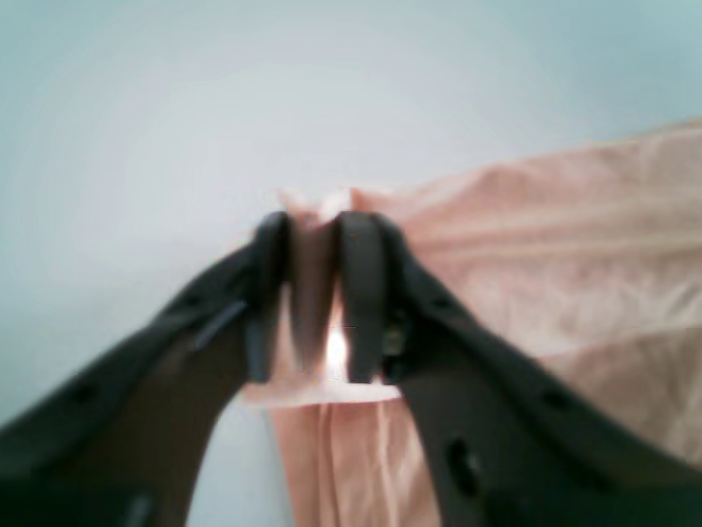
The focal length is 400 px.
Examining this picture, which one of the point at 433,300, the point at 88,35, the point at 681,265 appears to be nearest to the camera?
the point at 433,300

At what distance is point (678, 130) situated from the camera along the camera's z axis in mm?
149

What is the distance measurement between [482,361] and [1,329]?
0.800 feet

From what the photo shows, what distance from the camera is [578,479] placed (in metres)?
0.051

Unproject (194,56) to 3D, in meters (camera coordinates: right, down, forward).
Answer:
(-0.078, -0.103, 0.193)

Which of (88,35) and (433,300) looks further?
(88,35)

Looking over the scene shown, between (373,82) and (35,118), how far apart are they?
18.8 cm

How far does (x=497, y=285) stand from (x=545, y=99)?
0.075m

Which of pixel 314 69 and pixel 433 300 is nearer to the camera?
pixel 433 300

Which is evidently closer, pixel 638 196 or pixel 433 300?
pixel 433 300

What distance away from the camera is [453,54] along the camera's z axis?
168 millimetres

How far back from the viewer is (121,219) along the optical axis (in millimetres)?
191

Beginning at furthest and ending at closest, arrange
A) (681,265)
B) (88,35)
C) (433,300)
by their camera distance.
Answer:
(88,35), (681,265), (433,300)

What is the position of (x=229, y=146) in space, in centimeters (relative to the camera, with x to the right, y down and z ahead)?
(-5.7, -5.5, 18.3)

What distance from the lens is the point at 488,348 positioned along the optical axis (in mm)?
71

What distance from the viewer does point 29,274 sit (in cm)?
19.7

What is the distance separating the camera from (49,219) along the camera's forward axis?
19.9 cm

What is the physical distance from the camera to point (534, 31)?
16.3cm

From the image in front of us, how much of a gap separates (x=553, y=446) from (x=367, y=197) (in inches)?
4.91

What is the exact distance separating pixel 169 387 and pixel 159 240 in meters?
0.138

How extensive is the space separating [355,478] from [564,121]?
0.157 metres

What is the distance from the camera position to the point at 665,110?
0.152 meters

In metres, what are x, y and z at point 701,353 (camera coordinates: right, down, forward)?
(0.119, 0.031, 0.143)
